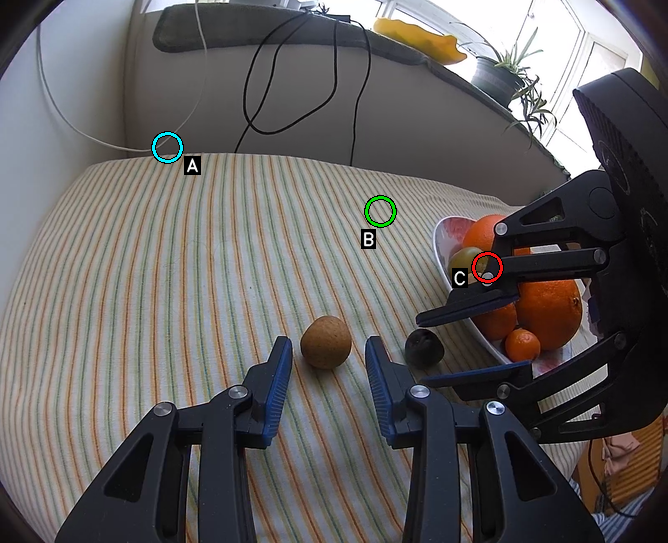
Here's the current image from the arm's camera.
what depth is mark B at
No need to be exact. 10 in
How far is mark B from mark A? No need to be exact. 13 in
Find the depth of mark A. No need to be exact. 12 in
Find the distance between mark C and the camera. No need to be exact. 4 in
